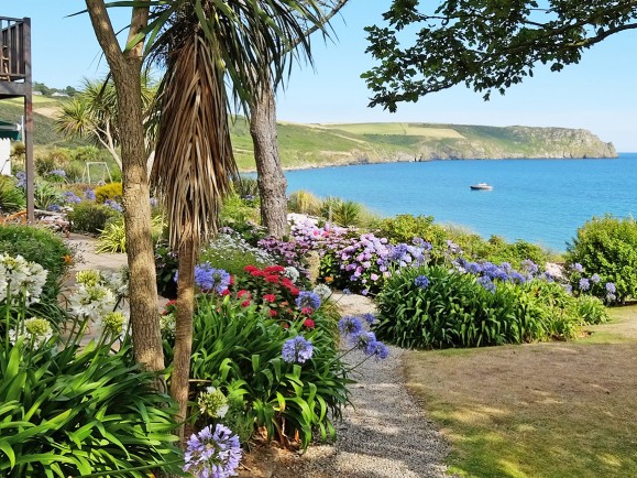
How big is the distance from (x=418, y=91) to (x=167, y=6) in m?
2.44

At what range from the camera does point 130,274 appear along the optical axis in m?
3.84

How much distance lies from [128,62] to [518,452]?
11.9 ft

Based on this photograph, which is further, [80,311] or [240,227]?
[240,227]

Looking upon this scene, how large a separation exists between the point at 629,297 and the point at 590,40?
8258mm

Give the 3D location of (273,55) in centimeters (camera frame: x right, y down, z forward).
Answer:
(-23, -95, 399)

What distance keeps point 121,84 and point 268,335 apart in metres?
2.04

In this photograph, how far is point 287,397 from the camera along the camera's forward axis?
16.1 feet

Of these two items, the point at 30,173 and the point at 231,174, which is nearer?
the point at 231,174

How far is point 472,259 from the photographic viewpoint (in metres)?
12.5

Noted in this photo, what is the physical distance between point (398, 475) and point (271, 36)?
2748mm

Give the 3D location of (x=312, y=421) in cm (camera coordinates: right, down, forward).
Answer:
(-3, 117, 489)

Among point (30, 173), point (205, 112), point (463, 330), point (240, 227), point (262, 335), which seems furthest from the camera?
point (30, 173)

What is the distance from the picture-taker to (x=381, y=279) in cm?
1216

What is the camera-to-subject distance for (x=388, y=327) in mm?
9522

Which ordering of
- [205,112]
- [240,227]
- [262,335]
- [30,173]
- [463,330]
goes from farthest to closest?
[30,173] > [240,227] > [463,330] > [262,335] > [205,112]

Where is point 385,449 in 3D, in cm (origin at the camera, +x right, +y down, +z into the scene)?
(47, 147, 524)

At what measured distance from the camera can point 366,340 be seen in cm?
508

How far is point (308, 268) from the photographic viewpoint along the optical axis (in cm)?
1157

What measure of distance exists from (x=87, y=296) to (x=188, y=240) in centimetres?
67

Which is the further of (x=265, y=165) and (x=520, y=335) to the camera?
(x=265, y=165)

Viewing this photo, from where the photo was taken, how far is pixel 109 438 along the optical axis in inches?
135

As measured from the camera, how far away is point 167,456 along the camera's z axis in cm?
369
